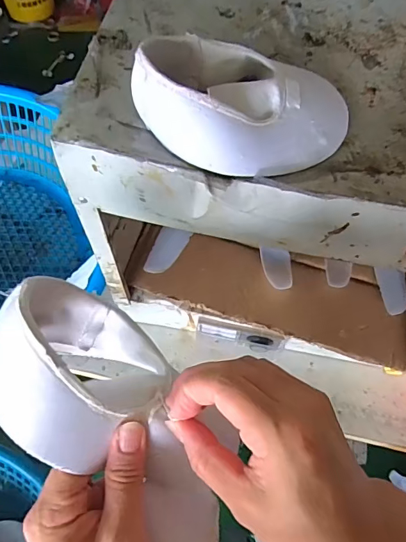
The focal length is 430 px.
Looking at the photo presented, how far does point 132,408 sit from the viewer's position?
0.243 meters

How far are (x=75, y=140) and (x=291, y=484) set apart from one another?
258mm

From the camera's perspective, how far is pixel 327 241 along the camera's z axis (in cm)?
34.6

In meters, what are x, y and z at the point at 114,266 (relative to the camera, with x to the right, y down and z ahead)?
(-0.101, -0.006, 0.492)

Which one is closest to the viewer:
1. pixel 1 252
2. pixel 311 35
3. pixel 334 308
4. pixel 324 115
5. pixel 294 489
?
pixel 294 489

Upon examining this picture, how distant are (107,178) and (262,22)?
0.708 feet

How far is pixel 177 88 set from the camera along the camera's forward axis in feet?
0.909

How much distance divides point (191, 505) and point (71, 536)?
0.075 meters

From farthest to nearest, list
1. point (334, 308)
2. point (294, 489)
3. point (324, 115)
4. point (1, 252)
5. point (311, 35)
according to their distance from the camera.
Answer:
1. point (1, 252)
2. point (334, 308)
3. point (311, 35)
4. point (324, 115)
5. point (294, 489)

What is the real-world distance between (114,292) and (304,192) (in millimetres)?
323

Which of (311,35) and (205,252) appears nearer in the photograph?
(311,35)

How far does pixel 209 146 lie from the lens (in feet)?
0.981

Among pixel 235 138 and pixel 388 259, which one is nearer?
pixel 235 138

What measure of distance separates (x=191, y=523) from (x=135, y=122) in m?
0.279

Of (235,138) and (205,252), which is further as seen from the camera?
(205,252)

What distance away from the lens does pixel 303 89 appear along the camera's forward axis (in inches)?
12.99

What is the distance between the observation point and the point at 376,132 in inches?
13.79

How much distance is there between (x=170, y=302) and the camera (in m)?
0.573

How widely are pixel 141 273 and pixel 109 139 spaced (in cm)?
28.6

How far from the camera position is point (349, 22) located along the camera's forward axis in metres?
0.404

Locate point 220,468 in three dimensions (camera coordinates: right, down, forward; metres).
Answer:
(0.009, 0.103, 0.223)

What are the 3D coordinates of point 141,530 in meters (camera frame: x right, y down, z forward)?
(-0.032, 0.137, 0.226)

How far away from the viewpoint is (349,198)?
304 mm
